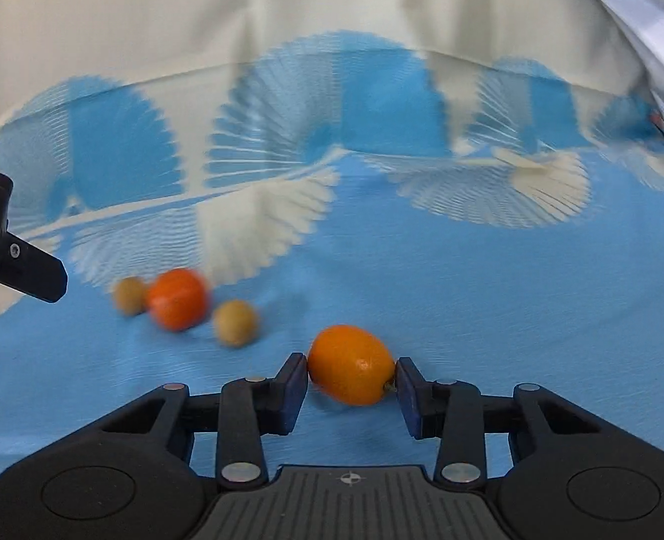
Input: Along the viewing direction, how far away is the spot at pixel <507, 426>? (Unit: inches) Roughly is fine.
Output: Roughly 3 inches
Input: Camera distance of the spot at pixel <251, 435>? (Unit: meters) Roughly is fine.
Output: Roughly 0.07 meters
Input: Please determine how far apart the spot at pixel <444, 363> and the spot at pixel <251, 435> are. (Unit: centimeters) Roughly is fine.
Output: Roughly 13 centimeters
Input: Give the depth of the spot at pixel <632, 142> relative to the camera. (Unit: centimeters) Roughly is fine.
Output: Roughly 45 centimeters
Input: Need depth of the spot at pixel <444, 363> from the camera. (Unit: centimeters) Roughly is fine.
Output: Roughly 17 centimeters
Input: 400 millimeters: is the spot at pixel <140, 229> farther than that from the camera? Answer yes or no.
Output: No
